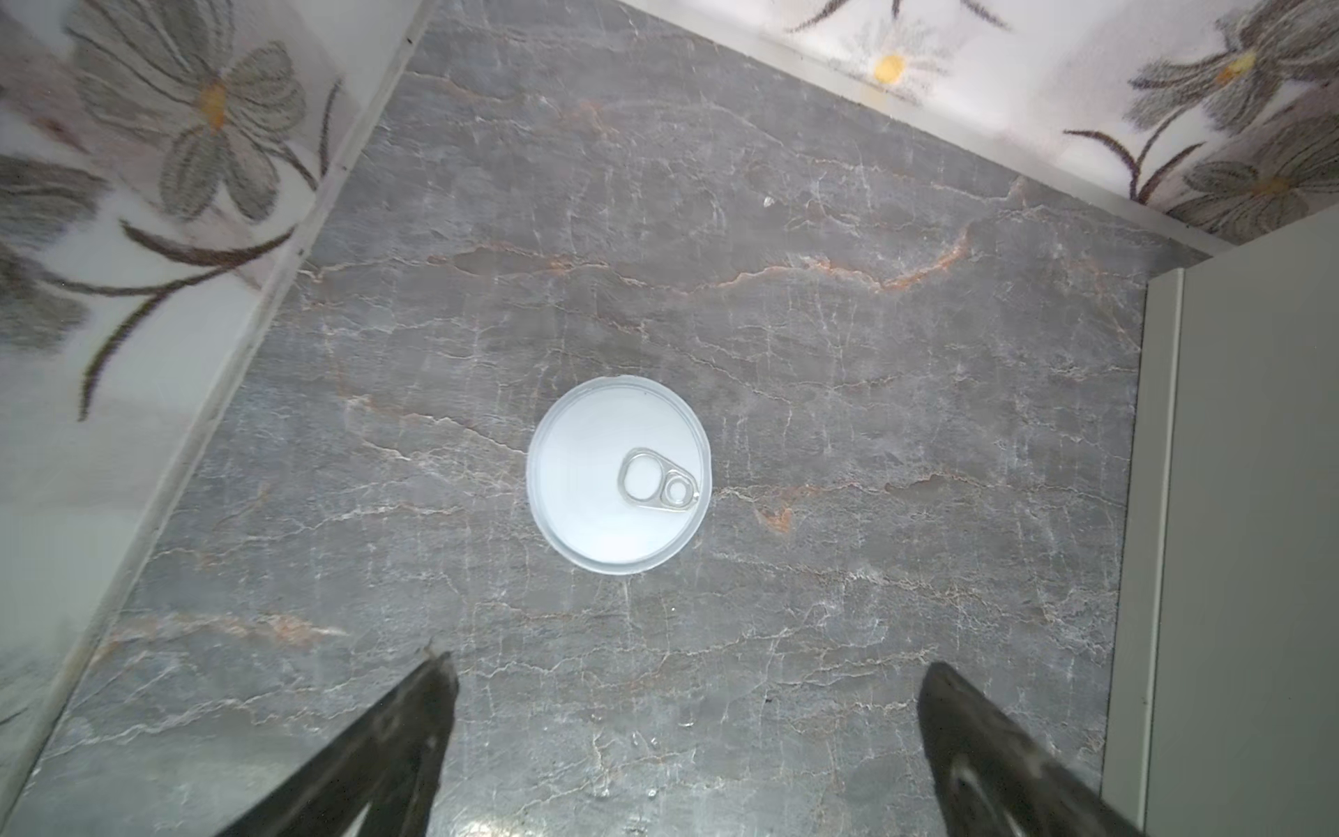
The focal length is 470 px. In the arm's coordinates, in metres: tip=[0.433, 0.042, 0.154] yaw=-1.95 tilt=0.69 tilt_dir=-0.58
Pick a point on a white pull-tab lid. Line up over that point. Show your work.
White pull-tab lid: at (621, 451)
Going straight down, the gripper lands at: (631, 583)
Error right in the image ≈ -0.010 m
Error up in the image ≈ 0.056 m
Image right, in the arm's axes = (cos(yaw), sin(yaw)) = (cos(-1.95), sin(-1.95)) = (-0.370, -0.929)
Image up, in the arm's axes = (-sin(yaw), cos(yaw)) = (0.929, -0.370)
Move = error right × image right + error up × image up = -0.010 × (-0.370, -0.929) + 0.056 × (0.929, -0.370) = (0.056, -0.011) m
New position = tip + move = (0.433, 0.042) + (0.056, -0.011) = (0.489, 0.031) m
Length of the move = √(0.056² + (-0.011)²) = 0.057 m
Already lined up (within 0.02 m)? 0.057 ≥ 0.02, so no
